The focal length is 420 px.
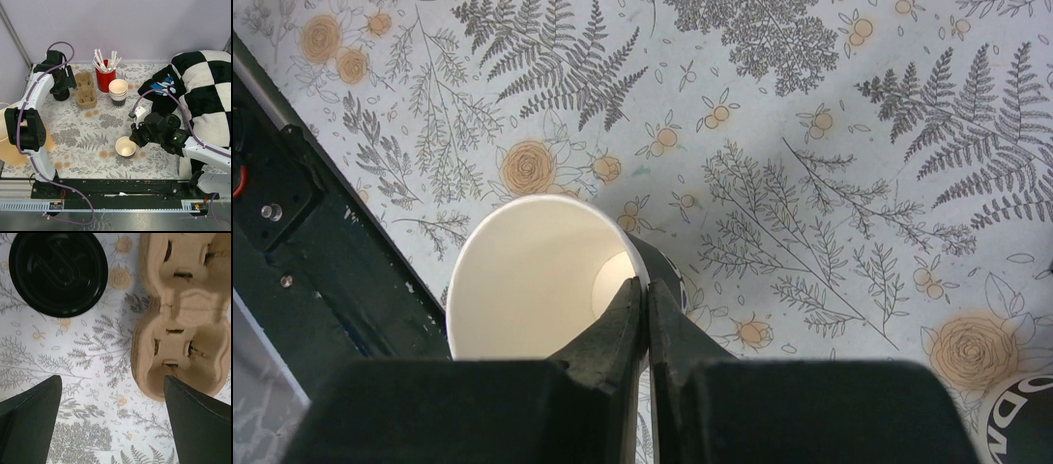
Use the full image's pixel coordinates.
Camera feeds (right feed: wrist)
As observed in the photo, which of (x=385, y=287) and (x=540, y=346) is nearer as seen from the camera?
(x=540, y=346)

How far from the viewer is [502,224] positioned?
6.44 inches

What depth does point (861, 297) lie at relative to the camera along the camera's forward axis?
0.24 metres

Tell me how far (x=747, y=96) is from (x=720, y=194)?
6.3cm

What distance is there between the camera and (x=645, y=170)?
0.27 metres

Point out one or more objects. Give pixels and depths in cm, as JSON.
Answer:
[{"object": "lidless cup", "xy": [523, 286], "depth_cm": 18.8}]

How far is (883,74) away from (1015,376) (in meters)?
0.18

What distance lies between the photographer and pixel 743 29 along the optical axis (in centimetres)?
26.2

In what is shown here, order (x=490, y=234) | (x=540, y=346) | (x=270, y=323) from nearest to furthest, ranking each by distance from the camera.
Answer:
(x=490, y=234)
(x=540, y=346)
(x=270, y=323)

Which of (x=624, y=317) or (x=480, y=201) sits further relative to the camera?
(x=480, y=201)

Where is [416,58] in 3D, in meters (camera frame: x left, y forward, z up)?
(0.174, 0.312, 0.135)

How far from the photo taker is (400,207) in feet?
1.01

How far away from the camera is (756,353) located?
25.2 cm

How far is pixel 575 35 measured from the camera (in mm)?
286

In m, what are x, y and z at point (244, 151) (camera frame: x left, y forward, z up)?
(0.321, 0.330, 0.068)

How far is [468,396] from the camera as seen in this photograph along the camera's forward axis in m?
0.03

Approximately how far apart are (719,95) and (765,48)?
40 mm

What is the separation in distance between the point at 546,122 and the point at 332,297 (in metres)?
0.21
